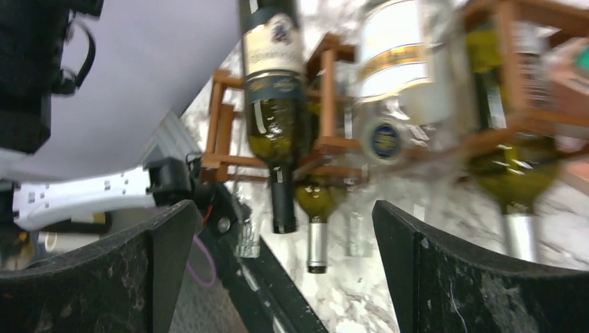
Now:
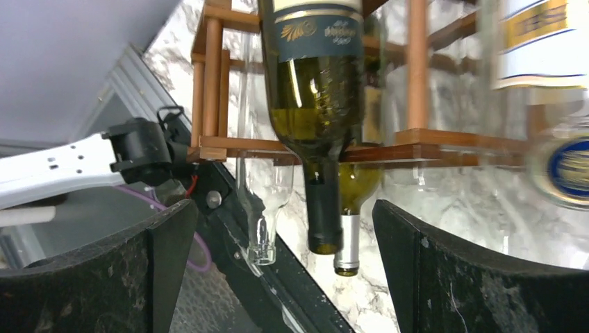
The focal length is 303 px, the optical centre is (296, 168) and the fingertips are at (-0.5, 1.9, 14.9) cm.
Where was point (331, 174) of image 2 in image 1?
[288, 177]
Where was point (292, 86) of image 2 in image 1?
[255, 118]
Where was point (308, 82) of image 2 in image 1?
[268, 117]
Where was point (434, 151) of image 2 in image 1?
[338, 150]
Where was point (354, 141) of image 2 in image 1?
[301, 157]
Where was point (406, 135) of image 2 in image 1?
[320, 142]
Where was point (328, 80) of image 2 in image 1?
[278, 114]
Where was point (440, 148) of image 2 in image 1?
[346, 152]
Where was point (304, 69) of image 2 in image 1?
[266, 109]
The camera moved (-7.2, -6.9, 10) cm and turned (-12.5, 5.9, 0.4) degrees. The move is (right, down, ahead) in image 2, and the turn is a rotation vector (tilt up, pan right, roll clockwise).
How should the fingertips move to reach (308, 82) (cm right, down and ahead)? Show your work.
In image 1: (268, 117)
Lens distortion: small
Corrected for the turn = (268, 117) rotated by (12.5, -5.9, -0.4) degrees = (232, 44)
Parallax in x = 232 - 308 = -76 px
Pixels from centre = 232 - 296 = -64 px
Depth = (focal length * move right - pixels from centre * move ahead) / parallax = (303 * (-7.2) - (-64) * 10) / (-76) = (-2181.6 - (-640)) / (-76) = -1541.6 / (-76) = 20.3 cm
Right of the camera = (x - centre x) * depth / focal length = (308 - 296) * 20.3 / 303 = 0.8 cm
Down from the camera = (y - centre y) * depth / focal length = (82 - 168) * 20.3 / 303 = -5.8 cm
From the fingertips = (right, down, depth) - fingertips = (0.8, -5.8, 20.3) - (-0.5, 1.9, 14.9) = (1.3, -7.7, 5.4) cm
If I closed now, would that point be between the fingertips? no
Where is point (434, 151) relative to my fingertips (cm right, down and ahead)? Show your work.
In image 1: (338, 150)
Lens distortion: small
Corrected for the turn = (338, 150) rotated by (12.5, -5.9, -0.4) degrees = (307, 82)
Parallax in x = 307 - 434 = -127 px
Pixels from centre = 307 - 296 = 11 px
Depth = (focal length * move right - pixels from centre * move ahead) / parallax = (303 * (-7.2) - 11 * 10) / (-127) = (-2181.6 - 110) / (-127) = -2291.6 / (-127) = 18.0 cm
Right of the camera = (x - centre x) * depth / focal length = (434 - 296) * 18.0 / 303 = 8.2 cm
Down from the camera = (y - centre y) * depth / focal length = (151 - 168) * 18.0 / 303 = -1.0 cm
From the fingertips = (right, down, depth) - fingertips = (8.2, -1.0, 18.0) - (-0.5, 1.9, 14.9) = (8.7, -2.9, 3.1) cm
If I closed now, would that point be between the fingertips? no
